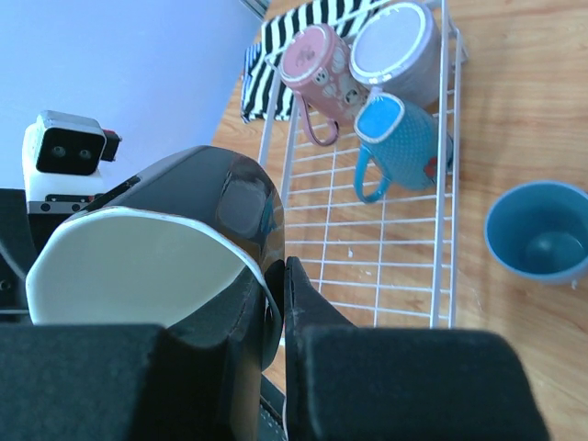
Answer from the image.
**Can you estimate how wide the pink mug seen at 315,62 actually is? A rough figure will do. Tell me briefly.**
Probably around 7 cm.

**In this picture, how far from the camera is the pink mug seen at 315,62? A rough figure will do. Tell me briefly.**
42 cm or so.

**I'd like the distance from the camera to the blue dotted mug seen at 397,132. A rough figure will do. Tell me briefly.**
It's about 34 cm away.

**Length of the pink mug seen at 315,62? A rough figure will do. Tell me briefly.**
About 13 cm.

**I want to know how far the blue dotted mug seen at 397,132 is from the pink mug seen at 315,62. A rough figure will do. Tell me briefly.**
About 15 cm apart.

**What is the distance between the camera and the rack? A rough figure will do. Tell me briefly.**
Around 47 cm.

